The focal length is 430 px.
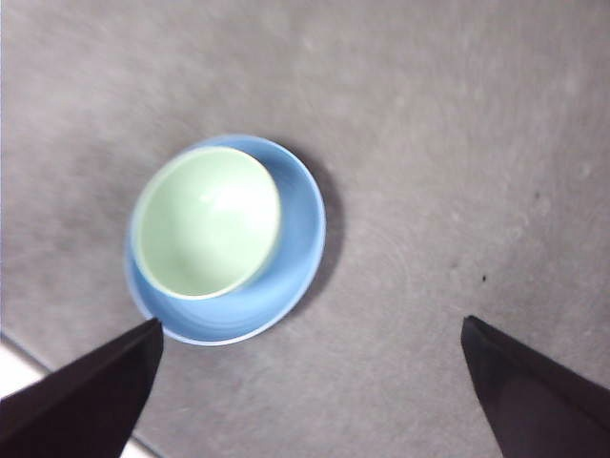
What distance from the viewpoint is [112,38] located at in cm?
56.1

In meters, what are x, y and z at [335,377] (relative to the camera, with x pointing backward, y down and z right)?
(-0.351, 0.122, 0.019)

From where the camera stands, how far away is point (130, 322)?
0.422 m

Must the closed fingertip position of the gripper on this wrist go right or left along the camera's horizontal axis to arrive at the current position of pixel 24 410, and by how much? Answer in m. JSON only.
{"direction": "left", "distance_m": 0.052}

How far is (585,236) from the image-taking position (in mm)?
334

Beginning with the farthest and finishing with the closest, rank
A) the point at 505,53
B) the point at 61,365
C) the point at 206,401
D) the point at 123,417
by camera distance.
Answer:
1. the point at 61,365
2. the point at 505,53
3. the point at 206,401
4. the point at 123,417

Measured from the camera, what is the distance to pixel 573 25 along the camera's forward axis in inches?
15.39

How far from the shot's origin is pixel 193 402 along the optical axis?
0.378 meters

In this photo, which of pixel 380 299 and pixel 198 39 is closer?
pixel 380 299

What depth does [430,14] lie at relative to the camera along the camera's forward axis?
1.432ft

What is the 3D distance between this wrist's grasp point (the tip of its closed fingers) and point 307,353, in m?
0.253

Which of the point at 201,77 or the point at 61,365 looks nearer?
the point at 61,365

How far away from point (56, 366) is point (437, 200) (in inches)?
15.80

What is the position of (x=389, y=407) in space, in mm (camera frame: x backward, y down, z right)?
(-333, 139, 59)

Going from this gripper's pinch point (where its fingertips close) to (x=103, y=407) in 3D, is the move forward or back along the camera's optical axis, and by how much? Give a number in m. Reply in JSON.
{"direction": "back", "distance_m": 0.029}

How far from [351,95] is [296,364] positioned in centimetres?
26.3

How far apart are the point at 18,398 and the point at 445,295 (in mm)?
314

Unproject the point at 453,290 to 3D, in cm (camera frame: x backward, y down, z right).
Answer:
(-34.8, 5.1, 11.3)

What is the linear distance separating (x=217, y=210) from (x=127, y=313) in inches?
5.40

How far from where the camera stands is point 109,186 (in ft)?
1.587

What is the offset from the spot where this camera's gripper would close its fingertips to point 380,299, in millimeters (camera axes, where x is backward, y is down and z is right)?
(-238, 30, 56)

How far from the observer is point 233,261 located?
0.392 meters

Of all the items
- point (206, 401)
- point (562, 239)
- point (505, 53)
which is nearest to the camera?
point (562, 239)

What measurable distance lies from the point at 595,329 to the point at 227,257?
301 mm

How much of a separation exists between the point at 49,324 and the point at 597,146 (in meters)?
0.540

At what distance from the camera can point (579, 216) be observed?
0.339 metres

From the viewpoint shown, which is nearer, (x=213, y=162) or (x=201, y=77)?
(x=213, y=162)
